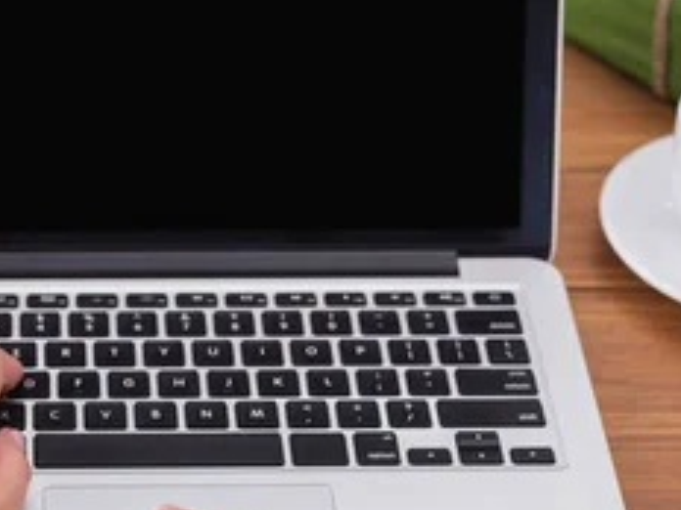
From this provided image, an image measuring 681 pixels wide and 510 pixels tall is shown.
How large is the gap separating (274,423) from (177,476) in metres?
0.06

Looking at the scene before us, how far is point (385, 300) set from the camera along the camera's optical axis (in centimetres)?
103

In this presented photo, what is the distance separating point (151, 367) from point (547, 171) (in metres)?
0.24

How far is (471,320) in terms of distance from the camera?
1024mm

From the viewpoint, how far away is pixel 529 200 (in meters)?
1.07

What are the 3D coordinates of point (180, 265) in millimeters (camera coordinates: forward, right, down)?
(1041, -85, 5)

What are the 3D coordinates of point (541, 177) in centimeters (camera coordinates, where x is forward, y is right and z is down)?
(106, 11, -4)

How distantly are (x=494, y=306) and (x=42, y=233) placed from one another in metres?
0.24

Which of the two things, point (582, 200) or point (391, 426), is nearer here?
point (391, 426)

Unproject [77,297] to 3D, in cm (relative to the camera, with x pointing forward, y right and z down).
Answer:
(102, -14, 2)

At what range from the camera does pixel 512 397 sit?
3.24 feet

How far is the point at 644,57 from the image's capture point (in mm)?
1238

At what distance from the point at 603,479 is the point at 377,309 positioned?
15cm

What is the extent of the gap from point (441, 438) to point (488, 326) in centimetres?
8

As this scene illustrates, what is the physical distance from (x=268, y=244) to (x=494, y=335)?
0.43 feet

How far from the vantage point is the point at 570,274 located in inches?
44.1

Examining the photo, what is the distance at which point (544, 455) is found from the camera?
96cm

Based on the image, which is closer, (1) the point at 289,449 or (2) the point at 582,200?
(1) the point at 289,449

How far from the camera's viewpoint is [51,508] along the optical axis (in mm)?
906

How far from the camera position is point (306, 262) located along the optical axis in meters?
1.05
